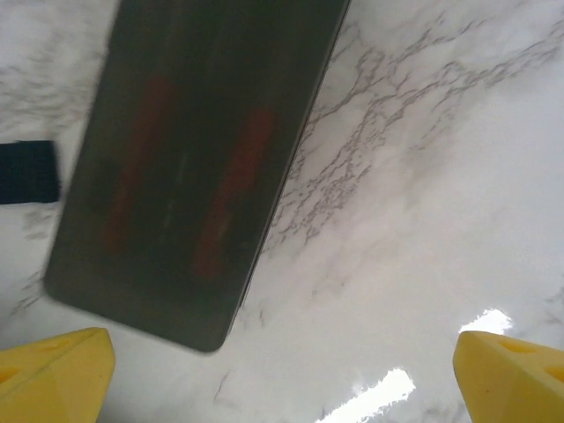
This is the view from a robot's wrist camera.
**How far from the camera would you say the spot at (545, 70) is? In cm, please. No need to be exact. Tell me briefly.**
The range from the camera to the spot at (545, 70) is 13 cm.

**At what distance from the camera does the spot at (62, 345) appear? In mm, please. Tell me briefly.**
The spot at (62, 345) lies at roughly 80 mm from the camera.

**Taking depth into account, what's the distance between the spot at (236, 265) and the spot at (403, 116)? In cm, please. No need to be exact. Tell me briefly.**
Going straight from the spot at (236, 265) to the spot at (403, 116) covers 9 cm.

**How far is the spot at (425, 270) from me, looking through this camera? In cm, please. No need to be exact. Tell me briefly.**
The camera sees the spot at (425, 270) at a depth of 14 cm.

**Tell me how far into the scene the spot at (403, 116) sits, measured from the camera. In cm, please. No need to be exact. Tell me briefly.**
Seen from the camera, the spot at (403, 116) lies at a depth of 14 cm.

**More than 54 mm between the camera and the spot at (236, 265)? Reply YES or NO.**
YES

